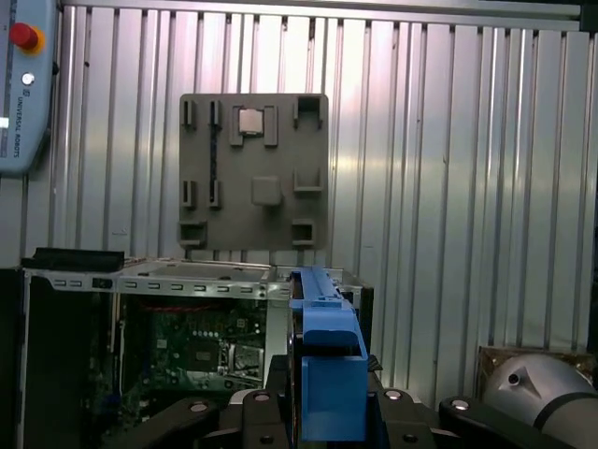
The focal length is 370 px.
Quick one: depth of point [76, 389]? Report lengths in mm. Spell it out.
Four hundred seventy-five millimetres.
Which one's further back, point [328, 76] or point [62, 347]?
Point [328, 76].
Give me the range from the camera to point [420, 282]. Report lengths in mm. Spell it out.
Five hundred twenty-eight millimetres.
Depth estimate for point [21, 77], please. Report lengths in mm. Spell it out.
Four hundred eighty-five millimetres.
I'm checking: point [346, 231] further than 230 millimetres from the camera? (yes/no)
Yes.
i need the depth for point [468, 341]
Report lengths in mm. Spell it out.
Five hundred twenty-nine millimetres.
Estimate the distance that separates point [328, 76] and point [420, 282]. Report lengths in mm. Spell it out.
Three hundred twenty-two millimetres.
